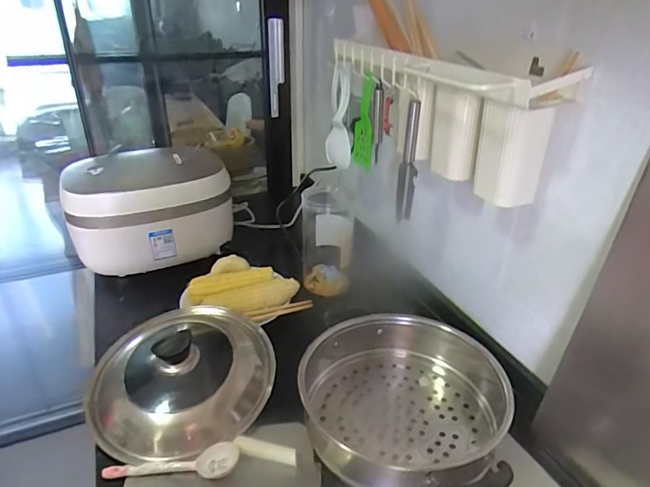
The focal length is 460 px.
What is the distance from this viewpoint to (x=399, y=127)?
74.5 cm

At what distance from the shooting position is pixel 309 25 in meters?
1.188

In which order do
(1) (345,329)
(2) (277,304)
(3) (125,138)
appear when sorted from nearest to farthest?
(1) (345,329) < (2) (277,304) < (3) (125,138)

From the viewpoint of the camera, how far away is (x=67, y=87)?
2217mm

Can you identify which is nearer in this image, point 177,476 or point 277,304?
point 177,476

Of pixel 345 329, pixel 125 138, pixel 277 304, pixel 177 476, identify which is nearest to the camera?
pixel 177 476

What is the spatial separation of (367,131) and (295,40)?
528 mm

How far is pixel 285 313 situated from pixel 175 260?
292 mm

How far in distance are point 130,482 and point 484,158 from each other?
1.959 feet

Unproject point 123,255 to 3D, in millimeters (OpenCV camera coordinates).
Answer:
(-401, 24, 916)

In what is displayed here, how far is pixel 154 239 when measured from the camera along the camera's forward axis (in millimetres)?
896

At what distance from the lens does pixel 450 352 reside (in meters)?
0.770

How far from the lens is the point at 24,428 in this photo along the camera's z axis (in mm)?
1392

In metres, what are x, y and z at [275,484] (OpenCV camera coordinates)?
(-0.060, 0.291, 0.554)

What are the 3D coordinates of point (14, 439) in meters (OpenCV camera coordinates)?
(-0.937, 0.593, 1.388)

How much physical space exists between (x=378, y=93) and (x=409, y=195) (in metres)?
0.171

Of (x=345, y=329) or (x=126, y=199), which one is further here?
(x=126, y=199)

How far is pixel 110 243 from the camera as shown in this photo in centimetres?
89.2

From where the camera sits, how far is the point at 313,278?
0.941m

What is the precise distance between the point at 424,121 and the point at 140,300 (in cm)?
63.9

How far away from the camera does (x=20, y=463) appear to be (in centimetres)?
134.5

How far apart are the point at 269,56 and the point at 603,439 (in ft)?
3.492

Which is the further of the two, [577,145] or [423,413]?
[423,413]
